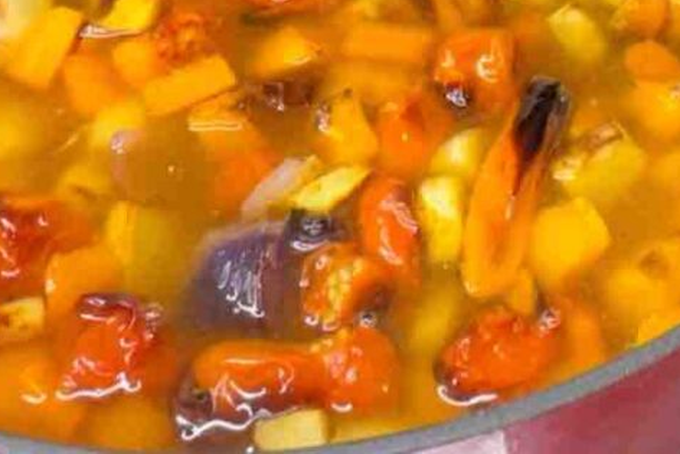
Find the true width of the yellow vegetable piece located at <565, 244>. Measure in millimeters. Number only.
16

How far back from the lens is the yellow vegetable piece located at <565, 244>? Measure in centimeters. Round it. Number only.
50

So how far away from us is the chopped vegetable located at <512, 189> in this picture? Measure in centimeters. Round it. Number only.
50

